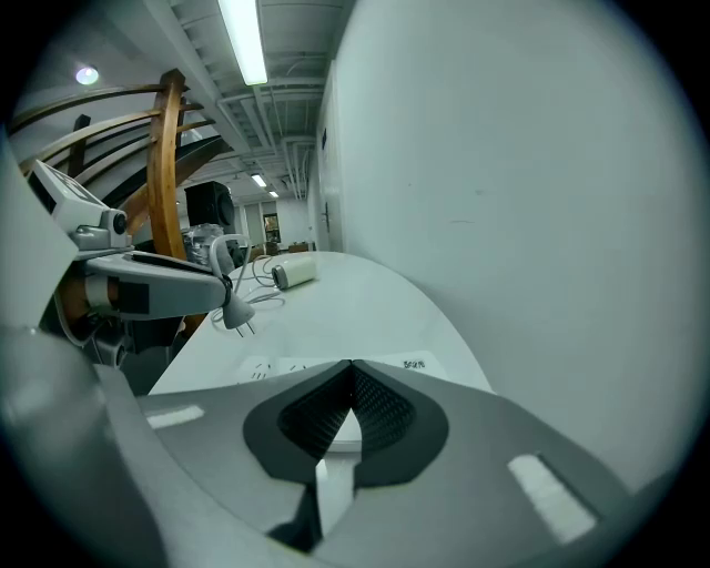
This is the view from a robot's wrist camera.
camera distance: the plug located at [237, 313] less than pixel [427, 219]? yes
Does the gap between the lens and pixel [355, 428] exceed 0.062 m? yes
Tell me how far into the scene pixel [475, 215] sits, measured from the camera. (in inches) 9.0 in.
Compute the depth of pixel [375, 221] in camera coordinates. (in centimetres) About 60.1 cm from the camera.
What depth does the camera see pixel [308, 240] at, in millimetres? 4040 mm from the camera.
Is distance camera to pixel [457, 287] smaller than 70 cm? yes
